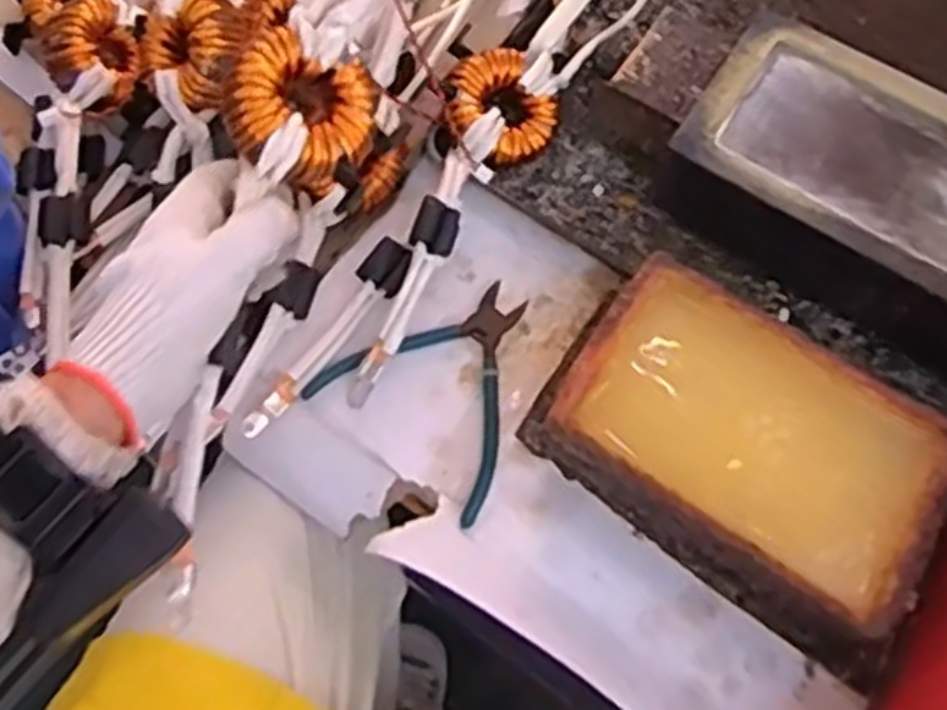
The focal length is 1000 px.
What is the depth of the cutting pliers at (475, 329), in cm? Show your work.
Opposite edges: (310, 379), (478, 518)
Actual span across the view ≈ 13.4 cm
Span in pixels = √((478 - 310)² + (518 - 379)²) = 218 px
Distance = focal length × actual span / span in pixels = 1000 × 13.4 / 218 = 61.5 cm
